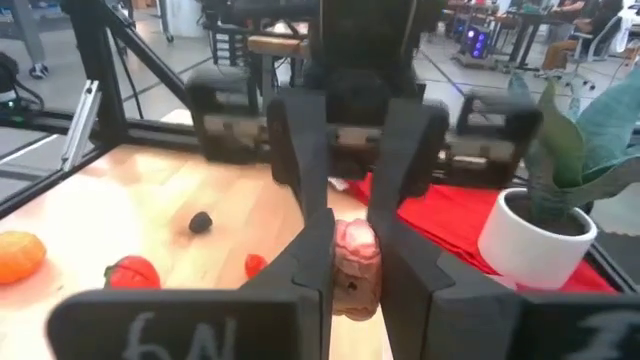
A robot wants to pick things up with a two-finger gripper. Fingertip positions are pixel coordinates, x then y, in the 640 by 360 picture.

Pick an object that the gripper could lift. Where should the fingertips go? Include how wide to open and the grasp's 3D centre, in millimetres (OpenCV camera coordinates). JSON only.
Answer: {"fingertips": [[181, 218], [220, 235]], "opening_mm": 62, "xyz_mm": [-146, 60, 400]}

